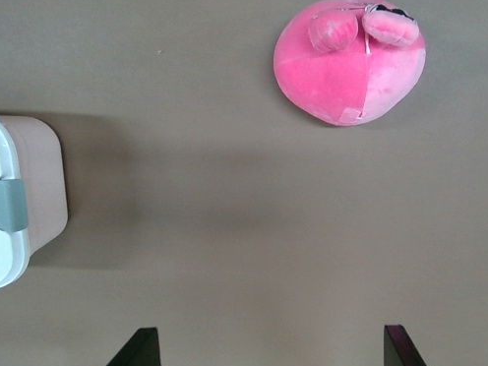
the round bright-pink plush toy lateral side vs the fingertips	right
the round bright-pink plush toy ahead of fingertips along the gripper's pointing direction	27 centimetres
